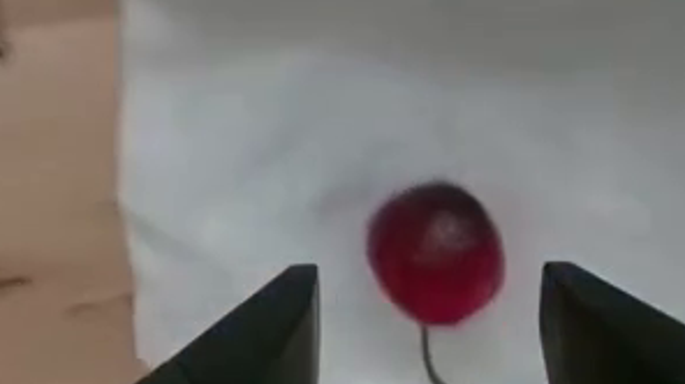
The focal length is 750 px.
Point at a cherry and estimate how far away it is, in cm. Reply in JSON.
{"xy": [433, 250], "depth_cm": 12.2}
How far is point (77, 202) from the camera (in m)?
0.150
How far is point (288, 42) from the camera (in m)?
0.121
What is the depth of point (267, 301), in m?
0.091
